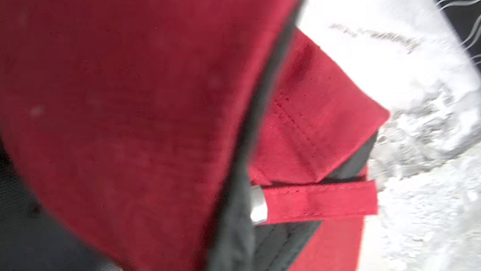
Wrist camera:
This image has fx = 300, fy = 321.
1. How wide is the red back strap at (322, 199), for grasping purposes?
about 1.7cm
